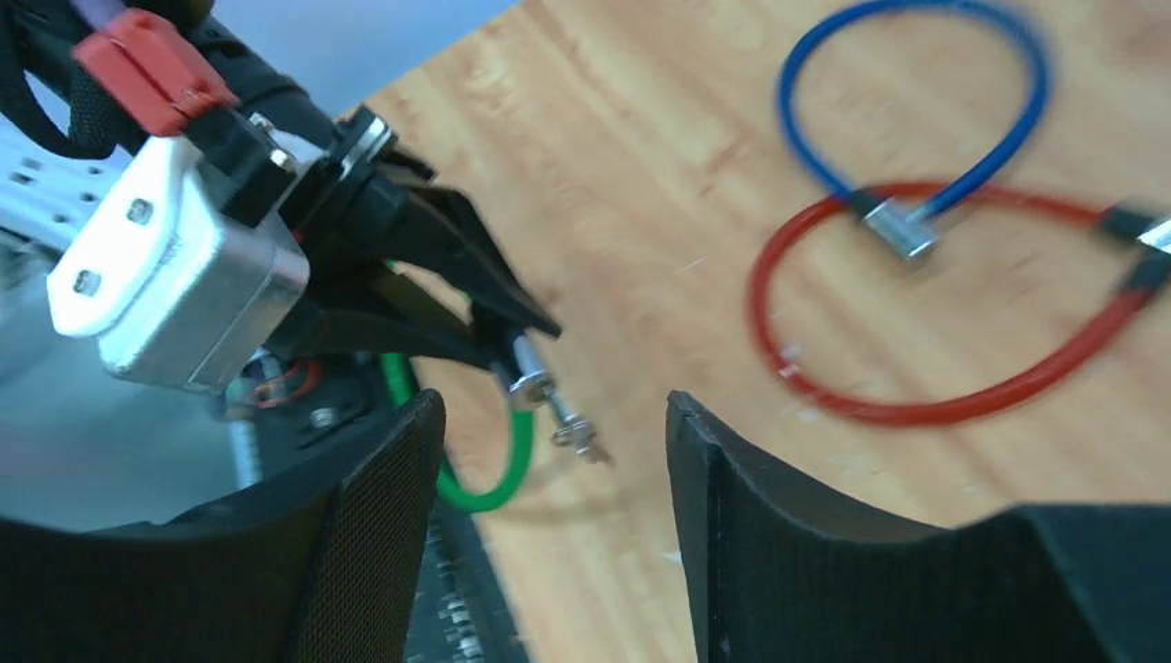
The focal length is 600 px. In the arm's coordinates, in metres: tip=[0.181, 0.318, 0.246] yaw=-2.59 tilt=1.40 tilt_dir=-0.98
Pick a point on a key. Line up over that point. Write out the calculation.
Key: at (573, 433)
Going straight down, the gripper lands at: (671, 554)
Gap right in the picture: about -0.017 m
Gap up in the picture: about 0.022 m
Picture right, in the arm's axes = (cos(yaw), sin(yaw)) = (cos(-2.59), sin(-2.59)) = (-0.852, -0.524)
Picture up, in the arm's axes = (-sin(yaw), cos(yaw)) = (0.524, -0.852)
Move = gap right * picture right + gap up * picture up = -0.017 * (-0.852, -0.524) + 0.022 * (0.524, -0.852) = (0.026, -0.010) m
New position = tip + move = (0.181, 0.318) + (0.026, -0.010) = (0.207, 0.308) m
Length of the move = sqrt(0.026^2 + (-0.010)^2) = 0.028 m
Lined up before the move (within 0.02 m)? 0.028 >= 0.02, so no
